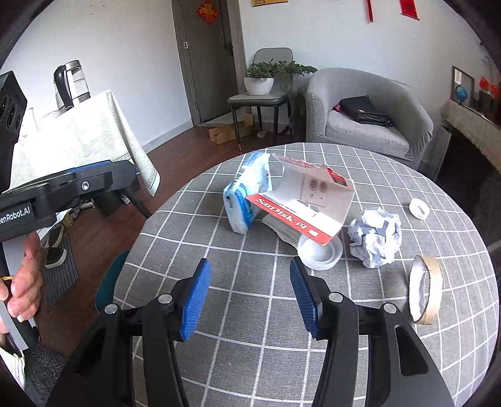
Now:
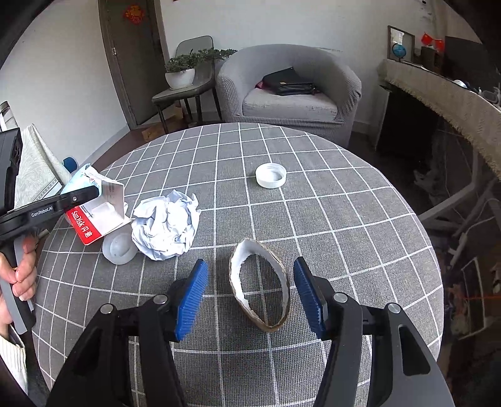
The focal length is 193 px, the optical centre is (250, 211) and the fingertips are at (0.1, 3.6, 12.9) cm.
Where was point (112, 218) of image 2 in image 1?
[328, 222]
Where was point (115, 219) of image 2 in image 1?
[332, 223]
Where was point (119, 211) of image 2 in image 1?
[334, 215]
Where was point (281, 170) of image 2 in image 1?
[424, 207]
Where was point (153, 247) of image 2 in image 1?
[384, 255]
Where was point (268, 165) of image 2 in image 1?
[417, 200]
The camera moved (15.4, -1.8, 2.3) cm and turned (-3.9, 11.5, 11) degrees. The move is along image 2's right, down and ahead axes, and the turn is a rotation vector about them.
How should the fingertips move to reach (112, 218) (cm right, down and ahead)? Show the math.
Same point in image 1: (328, 222)
Lens distortion: too large to triangulate
Estimated depth ≈ 13.8 cm
Right of the camera ≈ -12.1 cm
Down from the camera ≈ 0.7 cm
From the fingertips = (right, down, depth) − fingertips = (-12.1, 0.7, 13.8) − (0.1, 3.6, 12.9) = (-12.2, -2.9, 0.9) cm
Between the fingers? no
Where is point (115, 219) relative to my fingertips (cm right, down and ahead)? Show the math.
Same point in image 1: (332, 223)
Lens distortion: too large to triangulate
Estimated depth ≈ 13.7 cm
Right of the camera ≈ -11.7 cm
Down from the camera ≈ 0.7 cm
From the fingertips = (right, down, depth) − fingertips = (-11.7, 0.7, 13.7) − (0.1, 3.6, 12.9) = (-11.8, -2.9, 0.8) cm
Between the fingers? no
